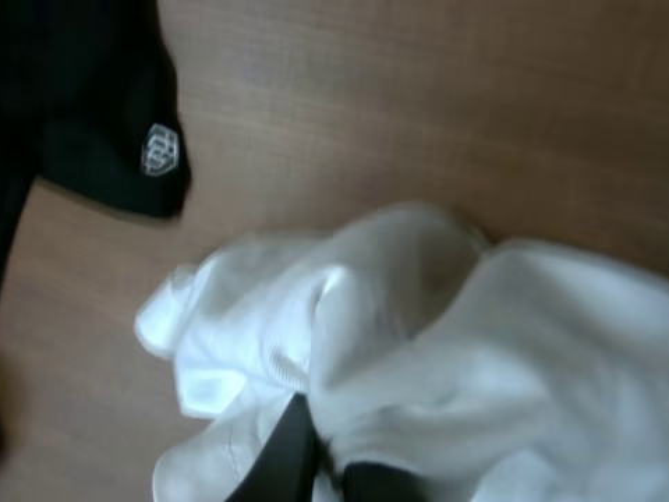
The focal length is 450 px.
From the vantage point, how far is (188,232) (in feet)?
0.674

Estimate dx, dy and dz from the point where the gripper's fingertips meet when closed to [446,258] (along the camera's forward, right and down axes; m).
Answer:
(0.075, 0.043, -0.031)

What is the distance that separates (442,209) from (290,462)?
0.431ft

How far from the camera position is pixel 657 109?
0.154 m

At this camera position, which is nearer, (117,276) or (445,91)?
(445,91)

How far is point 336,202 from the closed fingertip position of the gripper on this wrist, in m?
0.106

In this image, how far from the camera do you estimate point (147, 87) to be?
18.8cm

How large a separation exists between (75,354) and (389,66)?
20.9 cm

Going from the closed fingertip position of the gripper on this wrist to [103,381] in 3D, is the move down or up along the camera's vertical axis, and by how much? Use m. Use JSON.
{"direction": "down", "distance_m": 0.034}

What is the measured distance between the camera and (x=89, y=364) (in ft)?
0.763

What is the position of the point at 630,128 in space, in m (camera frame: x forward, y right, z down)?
(0.157, 0.104, -0.043)

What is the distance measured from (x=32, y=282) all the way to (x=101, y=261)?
46 mm

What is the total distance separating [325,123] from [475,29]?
6.5 cm

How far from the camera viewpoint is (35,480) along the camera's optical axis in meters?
0.258

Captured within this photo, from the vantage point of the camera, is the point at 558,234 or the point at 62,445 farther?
the point at 62,445

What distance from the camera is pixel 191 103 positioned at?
19.4 cm

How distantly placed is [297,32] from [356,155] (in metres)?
0.054

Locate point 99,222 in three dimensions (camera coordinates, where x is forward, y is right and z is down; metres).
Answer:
(0.216, -0.113, -0.014)

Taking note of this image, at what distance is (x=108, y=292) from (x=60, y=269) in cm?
2.9

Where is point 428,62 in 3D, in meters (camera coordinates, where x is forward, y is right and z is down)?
(0.169, 0.035, -0.071)

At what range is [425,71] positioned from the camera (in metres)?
0.170

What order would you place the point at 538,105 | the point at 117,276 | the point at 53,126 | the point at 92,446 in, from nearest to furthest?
the point at 538,105 < the point at 53,126 < the point at 117,276 < the point at 92,446

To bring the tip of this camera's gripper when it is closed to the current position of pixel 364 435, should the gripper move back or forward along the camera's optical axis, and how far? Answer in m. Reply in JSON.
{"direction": "back", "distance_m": 0.023}

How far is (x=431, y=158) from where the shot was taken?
17.5 cm

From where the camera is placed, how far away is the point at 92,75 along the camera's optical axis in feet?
0.598

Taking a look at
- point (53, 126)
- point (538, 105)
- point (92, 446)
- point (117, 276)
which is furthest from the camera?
point (92, 446)
